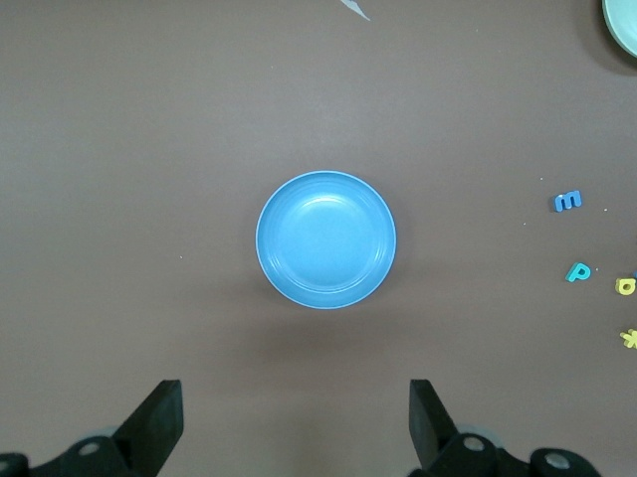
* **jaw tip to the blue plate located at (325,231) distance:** 40.0 cm
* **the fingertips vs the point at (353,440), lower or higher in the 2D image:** higher
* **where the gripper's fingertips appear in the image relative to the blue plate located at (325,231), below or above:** below
